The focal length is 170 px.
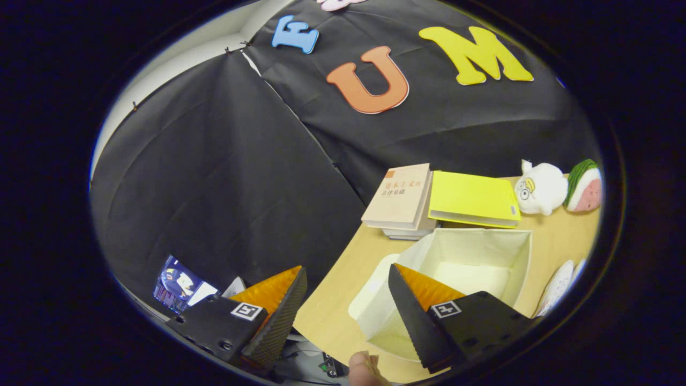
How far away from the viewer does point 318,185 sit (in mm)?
841

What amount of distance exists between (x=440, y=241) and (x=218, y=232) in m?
0.768

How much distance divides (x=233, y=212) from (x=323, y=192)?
1.481ft

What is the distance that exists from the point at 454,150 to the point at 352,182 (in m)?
0.554

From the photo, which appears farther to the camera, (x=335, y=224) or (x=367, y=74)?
(x=335, y=224)

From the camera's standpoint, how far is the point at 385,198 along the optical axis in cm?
51.1

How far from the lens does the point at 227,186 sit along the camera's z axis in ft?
1.902

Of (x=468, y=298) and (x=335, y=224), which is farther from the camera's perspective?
(x=335, y=224)

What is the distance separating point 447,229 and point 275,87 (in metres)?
0.967

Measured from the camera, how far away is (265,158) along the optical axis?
674 mm

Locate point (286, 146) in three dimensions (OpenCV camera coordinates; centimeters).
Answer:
(-28.3, -27.3, 73.4)

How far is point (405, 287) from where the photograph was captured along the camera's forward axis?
0.105 metres

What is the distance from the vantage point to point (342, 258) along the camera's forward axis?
532 mm

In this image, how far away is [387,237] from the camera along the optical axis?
520mm

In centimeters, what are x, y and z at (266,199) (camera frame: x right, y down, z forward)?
(-35.2, 0.8, 68.5)

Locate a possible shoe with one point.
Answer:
[557,284]

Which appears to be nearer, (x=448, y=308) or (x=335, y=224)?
(x=448, y=308)

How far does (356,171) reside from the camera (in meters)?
0.870

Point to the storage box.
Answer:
[514,252]
